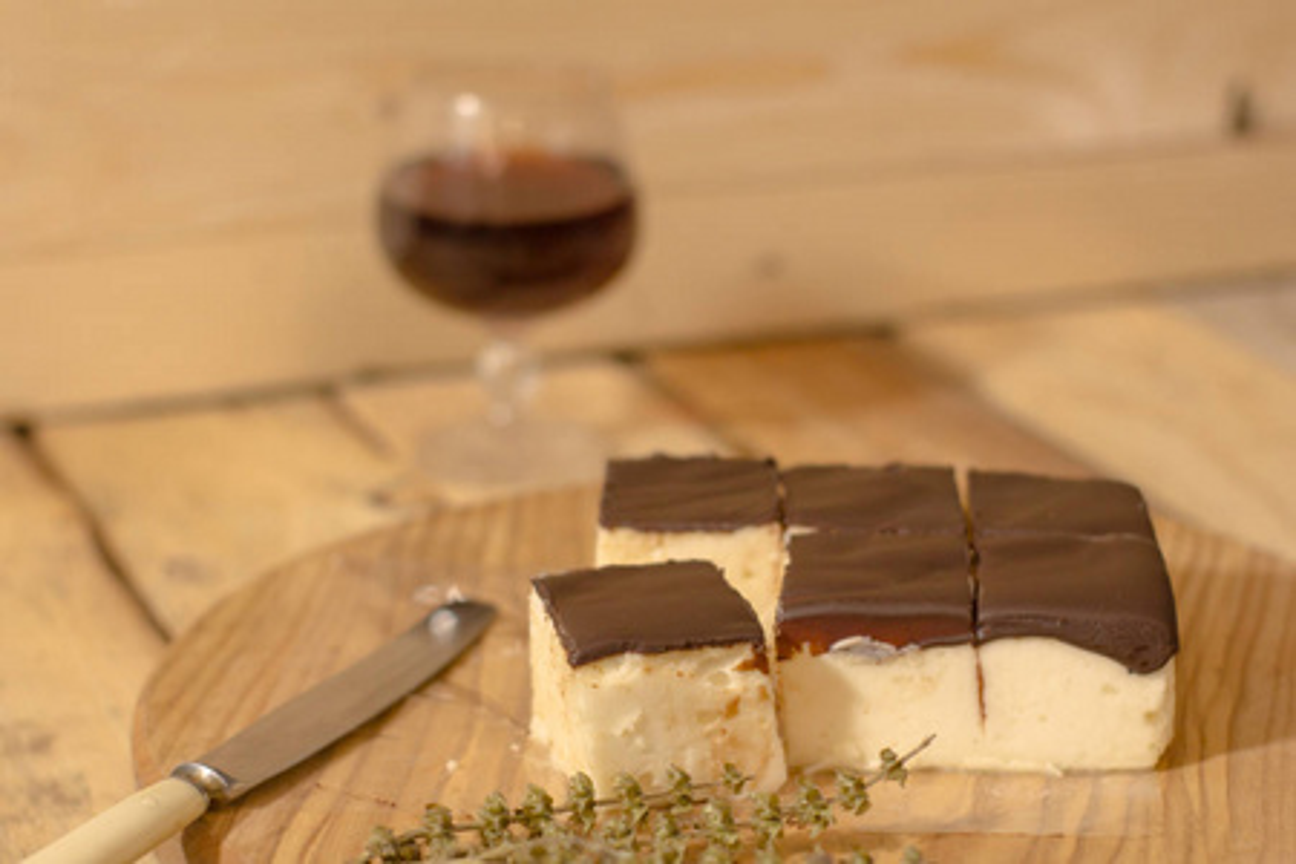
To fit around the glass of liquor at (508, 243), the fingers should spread 7 cm.
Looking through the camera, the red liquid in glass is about 80 cm away.
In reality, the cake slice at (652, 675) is 6 cm wide.
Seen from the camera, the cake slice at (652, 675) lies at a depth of 63 cm.
